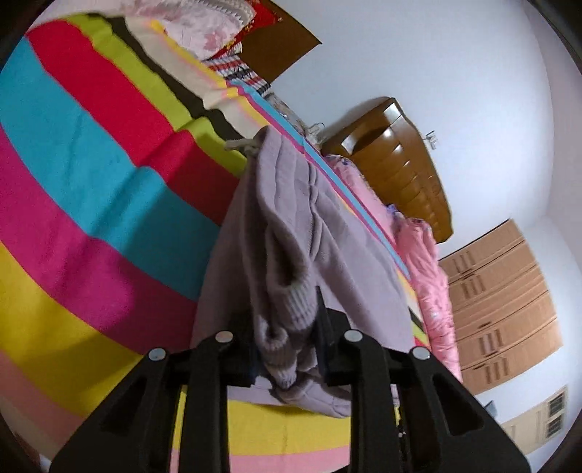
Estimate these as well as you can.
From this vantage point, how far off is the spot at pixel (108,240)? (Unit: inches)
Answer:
3.5 inches, roughly.
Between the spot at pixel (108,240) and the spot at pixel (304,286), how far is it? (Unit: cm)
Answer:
My estimate is 10.3 centimetres.
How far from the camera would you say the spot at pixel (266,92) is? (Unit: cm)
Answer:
The spot at pixel (266,92) sits about 116.9 centimetres away.
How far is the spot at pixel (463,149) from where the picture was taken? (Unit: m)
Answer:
1.510 metres from the camera.
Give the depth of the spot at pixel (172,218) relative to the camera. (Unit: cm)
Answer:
It's 12.7 centimetres away.
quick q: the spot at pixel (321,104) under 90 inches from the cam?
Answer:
Yes
